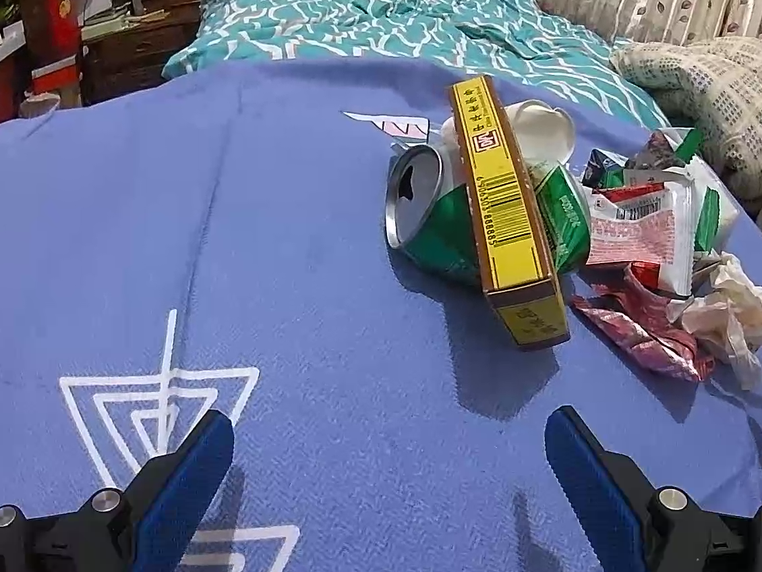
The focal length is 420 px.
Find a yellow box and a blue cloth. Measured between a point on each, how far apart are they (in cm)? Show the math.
Yellow box: pixel (520, 285), depth ~ 13.6 cm
Blue cloth: pixel (179, 249), depth ~ 19.5 cm
Difference across the image ~ 15.6 cm
Depth difference = 19.5 - 13.6 = 5.9 cm
Total distance = sqrt(difference across the image**2 + depth difference**2) = sqrt(15.6**2 + 5.9**2) = 16.7 cm
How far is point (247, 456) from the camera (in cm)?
13.1
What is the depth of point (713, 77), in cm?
50.2
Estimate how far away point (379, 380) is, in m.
0.163
